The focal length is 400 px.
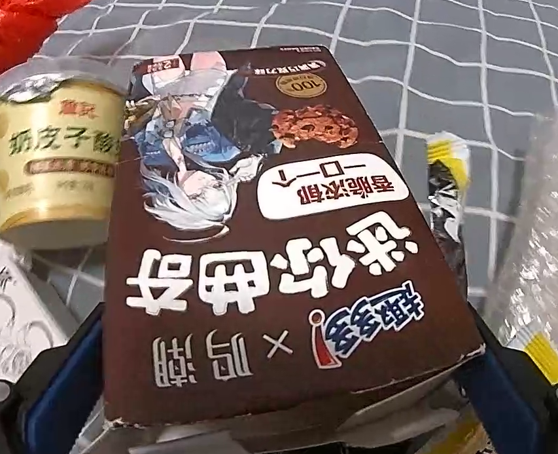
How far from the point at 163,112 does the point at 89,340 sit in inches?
3.27

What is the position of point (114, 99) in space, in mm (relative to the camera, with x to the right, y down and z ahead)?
(-73, -55, 160)

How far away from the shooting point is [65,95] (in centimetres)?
14.5

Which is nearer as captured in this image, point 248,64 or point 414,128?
point 248,64

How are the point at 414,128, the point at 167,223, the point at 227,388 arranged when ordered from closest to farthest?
the point at 227,388, the point at 167,223, the point at 414,128

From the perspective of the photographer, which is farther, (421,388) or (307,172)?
(307,172)

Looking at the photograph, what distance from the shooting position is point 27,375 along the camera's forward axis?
7.3 centimetres

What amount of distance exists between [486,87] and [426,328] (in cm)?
18.4

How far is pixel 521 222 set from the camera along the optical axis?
0.147 metres

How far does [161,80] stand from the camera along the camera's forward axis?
0.148m

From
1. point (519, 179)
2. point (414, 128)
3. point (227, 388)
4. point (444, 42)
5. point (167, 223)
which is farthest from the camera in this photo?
point (444, 42)

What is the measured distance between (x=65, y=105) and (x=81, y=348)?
10.6 cm

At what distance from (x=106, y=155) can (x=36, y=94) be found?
0.041 metres

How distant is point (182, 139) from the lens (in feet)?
0.413

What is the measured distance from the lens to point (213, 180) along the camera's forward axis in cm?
11.4

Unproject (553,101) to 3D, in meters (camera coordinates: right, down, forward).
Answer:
(0.169, -0.074, 0.198)

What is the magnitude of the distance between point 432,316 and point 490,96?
6.86 inches

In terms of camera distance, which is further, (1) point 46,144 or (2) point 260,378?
(1) point 46,144

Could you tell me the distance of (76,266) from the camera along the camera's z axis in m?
0.191

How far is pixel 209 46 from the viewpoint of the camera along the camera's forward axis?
24.4 cm

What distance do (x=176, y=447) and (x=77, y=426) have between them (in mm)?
25

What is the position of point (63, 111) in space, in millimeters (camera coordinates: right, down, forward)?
(-89, -46, 144)

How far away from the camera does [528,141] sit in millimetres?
185
